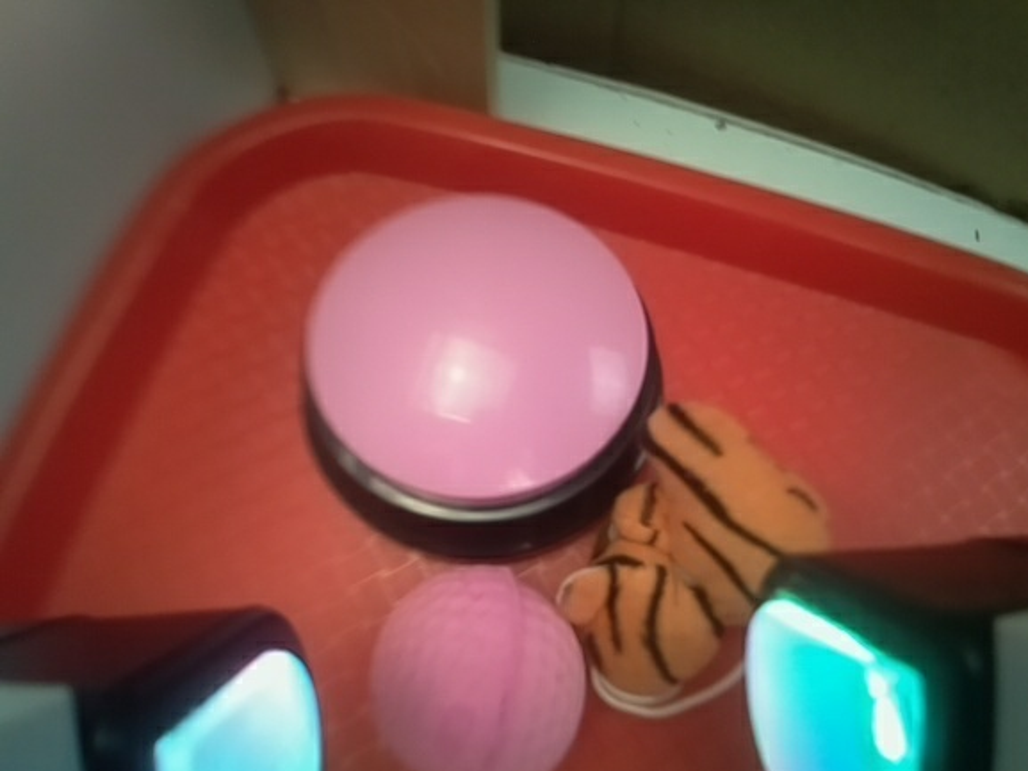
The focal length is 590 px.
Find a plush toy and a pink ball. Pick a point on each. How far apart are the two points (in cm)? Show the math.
Plush toy: at (704, 536), depth ≈ 10.8 cm
Pink ball: at (478, 681), depth ≈ 9.9 cm
Gap across the image ≈ 4.7 cm
Depth gap = 10.8 - 9.9 = 0.9 cm
Straight-line distance = √(gap across the image² + depth gap²) = √(4.7² + 0.9²) = 4.8 cm
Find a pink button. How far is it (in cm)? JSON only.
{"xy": [476, 348], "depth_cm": 11.7}
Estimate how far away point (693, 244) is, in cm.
17.0
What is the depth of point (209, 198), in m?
0.16
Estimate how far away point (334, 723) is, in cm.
13.0
